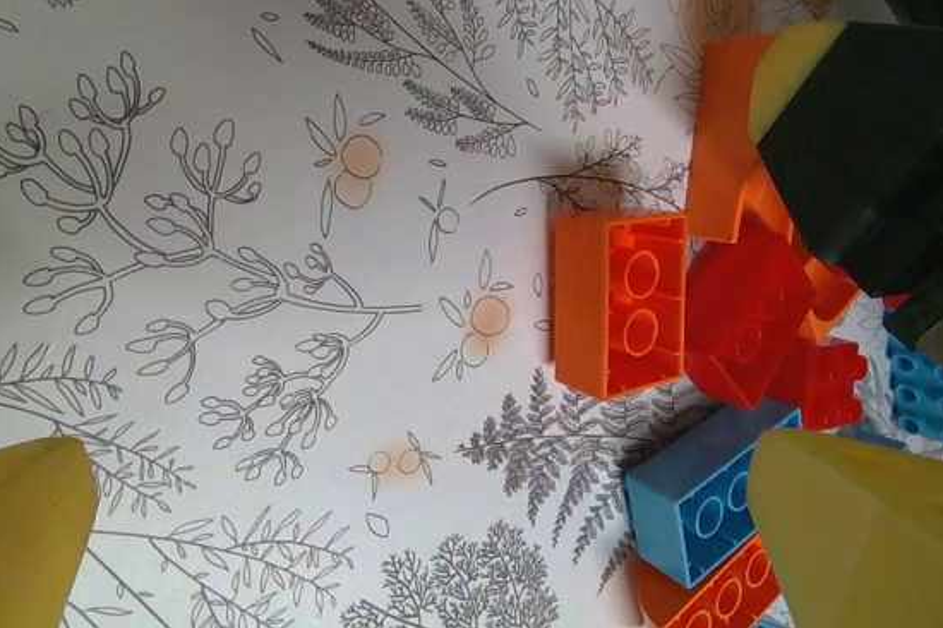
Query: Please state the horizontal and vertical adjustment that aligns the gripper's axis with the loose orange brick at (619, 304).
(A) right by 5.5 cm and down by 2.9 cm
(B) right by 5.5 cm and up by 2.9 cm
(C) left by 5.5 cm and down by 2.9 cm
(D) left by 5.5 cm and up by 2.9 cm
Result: (A) right by 5.5 cm and down by 2.9 cm
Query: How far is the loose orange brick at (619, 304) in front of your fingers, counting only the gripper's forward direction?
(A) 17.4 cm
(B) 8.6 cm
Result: (B) 8.6 cm
